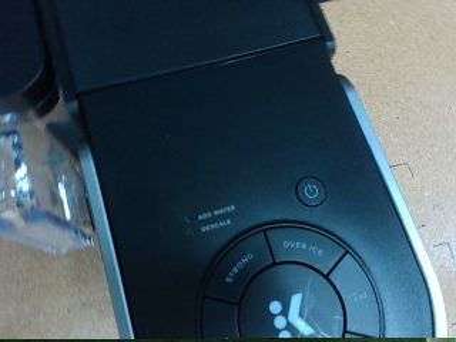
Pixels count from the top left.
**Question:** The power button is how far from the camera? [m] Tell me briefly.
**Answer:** Its depth is about 0.173 m.

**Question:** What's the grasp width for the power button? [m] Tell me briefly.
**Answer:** I'd estimate 0.011 m.

